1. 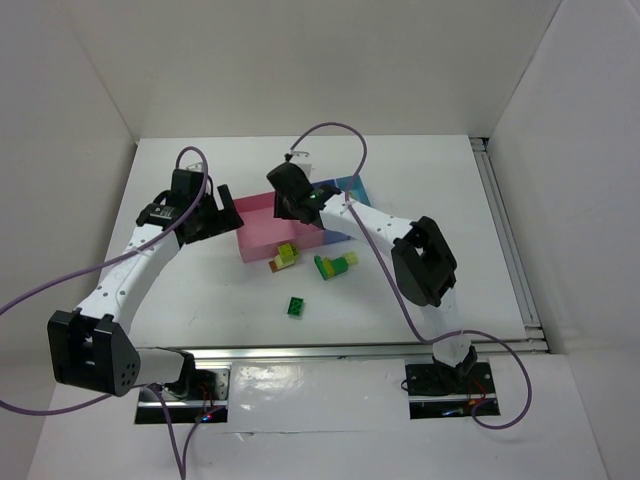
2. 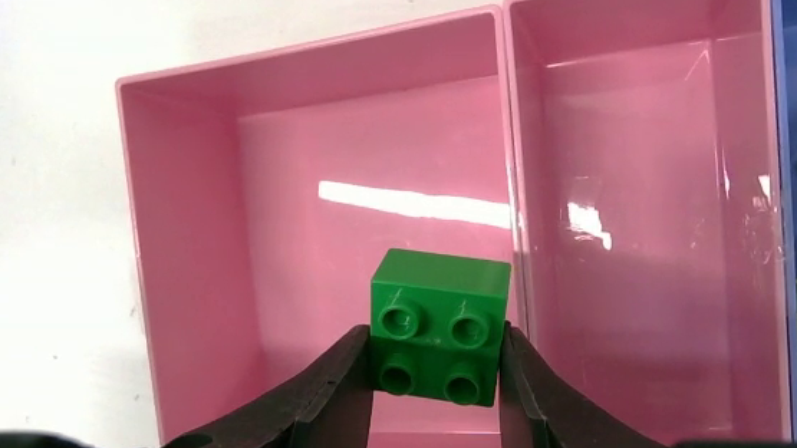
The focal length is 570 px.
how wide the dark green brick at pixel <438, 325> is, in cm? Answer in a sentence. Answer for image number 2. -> I'd say 3.1 cm.
